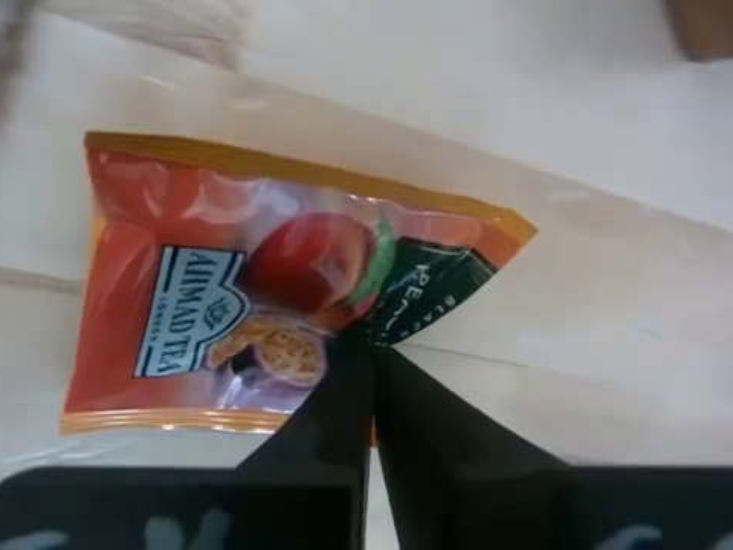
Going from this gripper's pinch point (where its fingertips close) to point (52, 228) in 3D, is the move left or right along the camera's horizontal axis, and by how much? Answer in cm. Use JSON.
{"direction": "left", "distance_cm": 4.8}

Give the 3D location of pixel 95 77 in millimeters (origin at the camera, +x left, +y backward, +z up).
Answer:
(38, -67, 28)

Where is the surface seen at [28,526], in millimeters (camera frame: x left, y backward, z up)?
(25, -35, -19)

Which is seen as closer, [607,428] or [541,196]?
[541,196]

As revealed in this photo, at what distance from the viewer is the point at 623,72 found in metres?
0.09

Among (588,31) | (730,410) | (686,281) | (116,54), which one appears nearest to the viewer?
(116,54)

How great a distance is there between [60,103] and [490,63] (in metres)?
0.07

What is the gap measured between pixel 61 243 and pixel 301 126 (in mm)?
42

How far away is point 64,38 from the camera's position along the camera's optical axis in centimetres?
6.4

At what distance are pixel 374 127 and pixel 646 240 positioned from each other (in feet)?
0.21

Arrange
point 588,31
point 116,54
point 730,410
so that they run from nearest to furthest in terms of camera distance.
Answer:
1. point 116,54
2. point 588,31
3. point 730,410

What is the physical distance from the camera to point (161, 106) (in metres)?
0.07

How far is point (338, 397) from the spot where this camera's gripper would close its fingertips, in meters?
0.03

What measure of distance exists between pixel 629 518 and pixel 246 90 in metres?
0.07

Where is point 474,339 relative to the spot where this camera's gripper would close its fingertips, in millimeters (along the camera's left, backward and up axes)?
(-22, 3, 5)

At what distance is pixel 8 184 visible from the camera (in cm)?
6.7

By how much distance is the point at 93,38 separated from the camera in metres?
0.07

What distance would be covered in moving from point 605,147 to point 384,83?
0.05 m

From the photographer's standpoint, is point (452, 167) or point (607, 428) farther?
point (607, 428)

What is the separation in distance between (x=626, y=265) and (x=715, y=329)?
36 millimetres

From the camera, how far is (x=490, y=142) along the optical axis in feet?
0.29

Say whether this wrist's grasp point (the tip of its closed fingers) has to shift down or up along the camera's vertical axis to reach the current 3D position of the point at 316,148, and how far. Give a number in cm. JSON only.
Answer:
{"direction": "up", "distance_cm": 4.0}

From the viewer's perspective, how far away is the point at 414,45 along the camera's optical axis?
8.0cm

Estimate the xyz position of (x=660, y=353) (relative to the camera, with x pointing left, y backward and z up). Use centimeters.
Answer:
(-6.9, -12.4, -1.9)

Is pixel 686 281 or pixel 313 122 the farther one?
pixel 686 281

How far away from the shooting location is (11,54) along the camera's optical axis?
2.47 inches

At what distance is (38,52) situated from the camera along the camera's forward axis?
0.209ft
